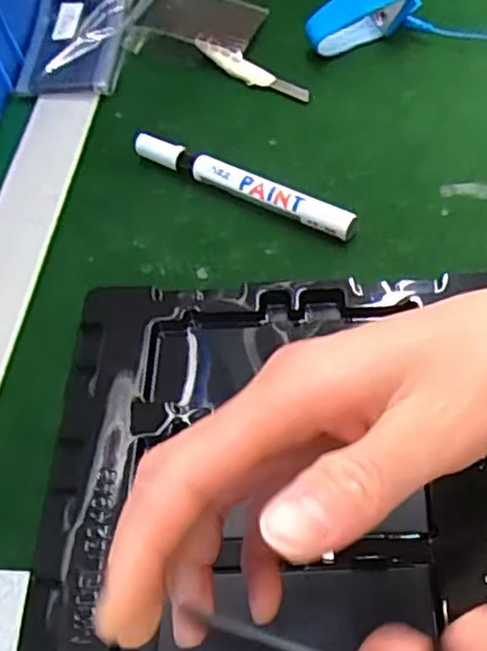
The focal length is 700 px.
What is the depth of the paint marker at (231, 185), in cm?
39.7
